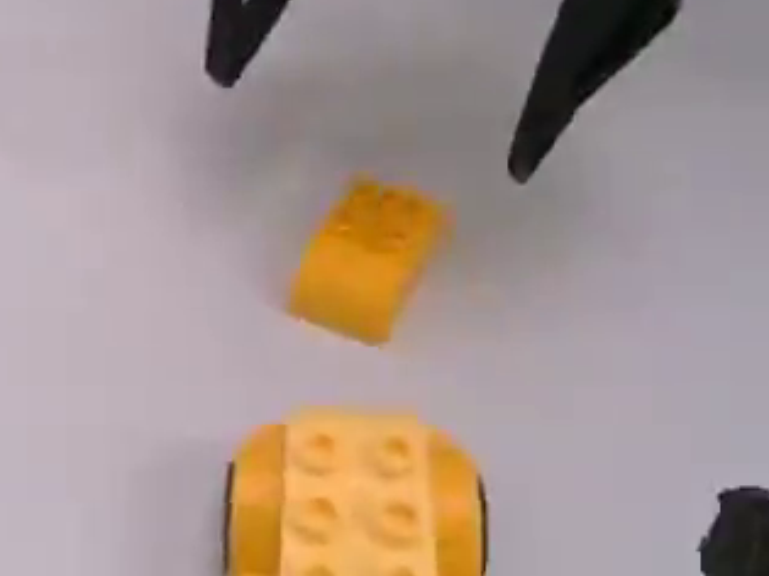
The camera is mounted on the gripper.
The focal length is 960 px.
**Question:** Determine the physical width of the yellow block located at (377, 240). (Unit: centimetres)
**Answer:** 3.3

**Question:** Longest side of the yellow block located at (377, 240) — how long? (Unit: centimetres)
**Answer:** 5.1

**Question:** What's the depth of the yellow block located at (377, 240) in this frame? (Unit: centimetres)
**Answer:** 28.9

